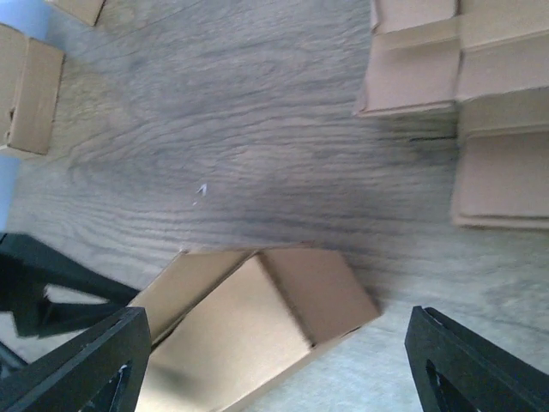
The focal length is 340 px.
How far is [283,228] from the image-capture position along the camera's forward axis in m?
0.265

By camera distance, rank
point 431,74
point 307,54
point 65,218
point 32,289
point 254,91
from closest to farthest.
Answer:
point 32,289 → point 431,74 → point 307,54 → point 254,91 → point 65,218

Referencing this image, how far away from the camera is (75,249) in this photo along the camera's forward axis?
0.449 m

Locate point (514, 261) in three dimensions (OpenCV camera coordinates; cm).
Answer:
(13.0, 3.0, 17.8)

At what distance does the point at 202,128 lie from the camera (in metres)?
0.338

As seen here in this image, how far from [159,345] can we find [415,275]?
15.5 centimetres

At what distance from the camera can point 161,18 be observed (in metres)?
0.414

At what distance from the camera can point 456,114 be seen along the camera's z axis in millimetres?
206

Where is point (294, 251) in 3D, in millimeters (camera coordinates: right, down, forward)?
(12, 25, 183)

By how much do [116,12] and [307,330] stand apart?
1.778ft

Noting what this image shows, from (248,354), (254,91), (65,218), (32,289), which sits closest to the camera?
(248,354)

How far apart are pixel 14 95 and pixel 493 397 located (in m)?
0.664

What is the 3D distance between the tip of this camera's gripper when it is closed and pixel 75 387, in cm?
5.0

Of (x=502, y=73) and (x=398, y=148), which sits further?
(x=398, y=148)

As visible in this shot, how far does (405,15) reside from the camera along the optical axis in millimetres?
205

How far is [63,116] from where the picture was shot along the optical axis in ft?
1.754

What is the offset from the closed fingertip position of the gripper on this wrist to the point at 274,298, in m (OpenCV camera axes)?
(-0.001, 0.007, 0.053)

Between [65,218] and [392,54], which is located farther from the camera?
[65,218]

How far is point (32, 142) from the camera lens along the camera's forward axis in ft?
1.741

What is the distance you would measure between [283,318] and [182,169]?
24.0 cm

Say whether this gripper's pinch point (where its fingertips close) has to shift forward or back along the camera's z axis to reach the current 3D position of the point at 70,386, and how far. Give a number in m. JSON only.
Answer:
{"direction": "back", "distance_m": 0.031}

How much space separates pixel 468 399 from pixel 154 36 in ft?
1.538

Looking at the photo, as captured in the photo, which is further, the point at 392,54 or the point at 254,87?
the point at 254,87

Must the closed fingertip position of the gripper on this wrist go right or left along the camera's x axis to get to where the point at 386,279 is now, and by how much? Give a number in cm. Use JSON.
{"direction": "right", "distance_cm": 7.2}

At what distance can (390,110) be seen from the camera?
0.199 meters

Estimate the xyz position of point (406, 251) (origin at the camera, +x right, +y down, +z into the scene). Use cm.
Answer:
(8.4, 2.9, 21.0)

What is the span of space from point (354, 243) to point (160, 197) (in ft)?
0.727
